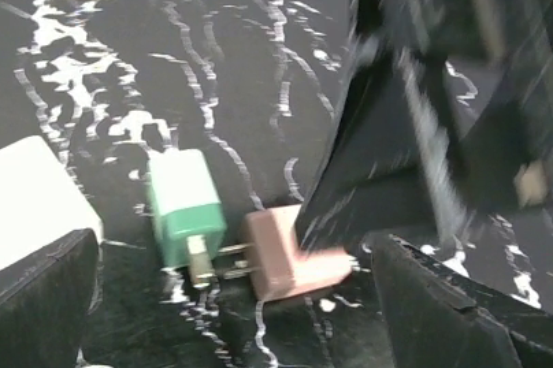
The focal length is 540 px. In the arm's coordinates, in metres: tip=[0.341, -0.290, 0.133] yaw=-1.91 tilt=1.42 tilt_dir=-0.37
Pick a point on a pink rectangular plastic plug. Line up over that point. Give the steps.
Pink rectangular plastic plug: at (286, 271)
Where the gripper would land: (186, 357)
Error right in the picture ≈ 0.042 m
Error up in the picture ≈ 0.036 m
Picture right, in the arm's axes = (cos(yaw), sin(yaw)) = (cos(-1.91), sin(-1.91)) = (-0.333, -0.943)
Picture up, in the arm's axes = (-sin(yaw), cos(yaw)) = (0.943, -0.333)
Move = error right · picture right + error up · picture up = 0.042 · (-0.333, -0.943) + 0.036 · (0.943, -0.333) = (0.020, -0.052) m
Goal = tip + move = (0.341, -0.290) + (0.020, -0.052) = (0.361, -0.342) m
Length of the move = √(0.020² + (-0.052)²) = 0.056 m
Lined up before the move (within 0.02 m)? 0.056 ≥ 0.02, so no
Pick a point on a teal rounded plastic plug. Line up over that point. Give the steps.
Teal rounded plastic plug: at (182, 196)
Where the gripper would land: (186, 357)
Error right in the picture ≈ -0.010 m
Error up in the picture ≈ 0.062 m
Picture right, in the arm's axes = (cos(yaw), sin(yaw)) = (cos(-1.91), sin(-1.91)) = (-0.333, -0.943)
Picture up, in the arm's axes = (-sin(yaw), cos(yaw)) = (0.943, -0.333)
Move = error right · picture right + error up · picture up = -0.010 · (-0.333, -0.943) + 0.062 · (0.943, -0.333) = (0.062, -0.011) m
Goal = tip + move = (0.341, -0.290) + (0.062, -0.011) = (0.403, -0.301) m
Length of the move = √(0.062² + (-0.011)²) = 0.063 m
Lined up before the move (within 0.02 m)? 0.063 ≥ 0.02, so no
